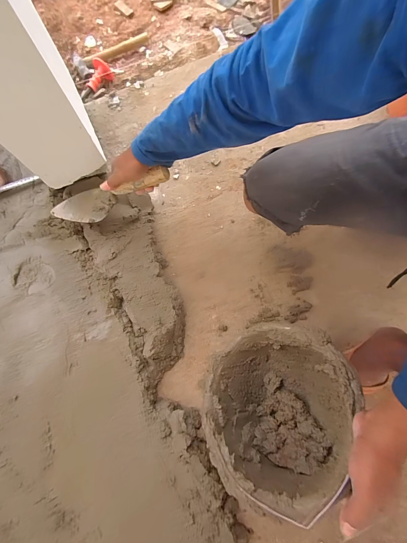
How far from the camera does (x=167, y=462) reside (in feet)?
1.630

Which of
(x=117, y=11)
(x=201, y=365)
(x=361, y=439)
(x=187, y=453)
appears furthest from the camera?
(x=117, y=11)

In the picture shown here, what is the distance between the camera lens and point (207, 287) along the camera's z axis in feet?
2.034

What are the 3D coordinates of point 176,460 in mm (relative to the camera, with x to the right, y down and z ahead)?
(-54, 371, 495)

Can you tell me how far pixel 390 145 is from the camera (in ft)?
1.272

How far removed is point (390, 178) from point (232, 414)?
1.596 feet

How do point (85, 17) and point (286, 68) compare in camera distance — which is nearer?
point (286, 68)

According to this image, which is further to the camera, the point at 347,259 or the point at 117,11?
the point at 117,11

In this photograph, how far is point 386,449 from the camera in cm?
26.9

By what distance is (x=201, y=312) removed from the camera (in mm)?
607

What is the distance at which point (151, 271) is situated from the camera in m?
0.584

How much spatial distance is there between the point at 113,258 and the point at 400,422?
1.850ft

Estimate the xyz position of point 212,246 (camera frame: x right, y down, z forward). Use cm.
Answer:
(2.2, -6.3, 64.6)

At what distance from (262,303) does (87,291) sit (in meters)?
0.413

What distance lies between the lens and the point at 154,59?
3.365ft

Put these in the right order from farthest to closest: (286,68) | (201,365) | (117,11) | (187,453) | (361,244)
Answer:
(117,11), (361,244), (201,365), (187,453), (286,68)

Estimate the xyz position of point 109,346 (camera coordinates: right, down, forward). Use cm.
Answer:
(-20.3, 16.3, 54.7)

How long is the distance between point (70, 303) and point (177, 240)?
0.291 m

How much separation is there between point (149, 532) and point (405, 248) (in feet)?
2.751

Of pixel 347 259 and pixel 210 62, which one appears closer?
pixel 347 259

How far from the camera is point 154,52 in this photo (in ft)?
3.437

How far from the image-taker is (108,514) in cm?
47.6

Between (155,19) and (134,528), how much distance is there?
68.33 inches
